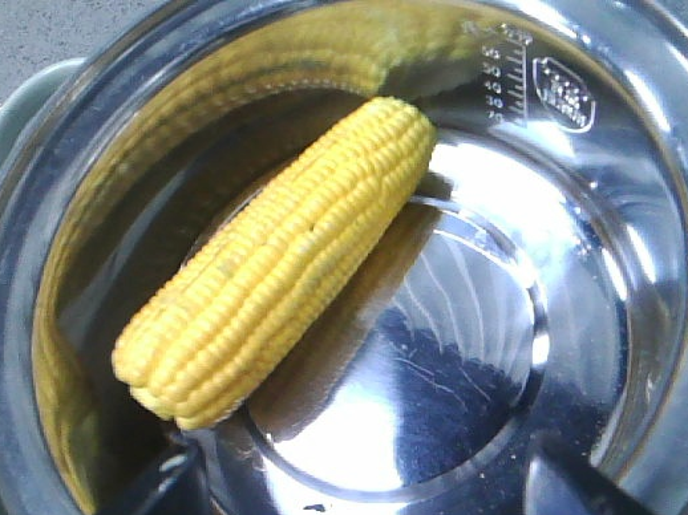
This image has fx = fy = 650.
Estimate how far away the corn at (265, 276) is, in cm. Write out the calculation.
Actual size ≈ 15.2 cm
Edges: (144, 405), (420, 114)
Apparent size = √((420 − 144)² + (405 − 114)²) = 401 px
Distance = focal length × actual size / apparent size = 650 × 15.2 / 401 = 24.6 cm
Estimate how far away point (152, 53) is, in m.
0.24
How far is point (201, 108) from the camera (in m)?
0.25
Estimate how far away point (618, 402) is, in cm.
23.3
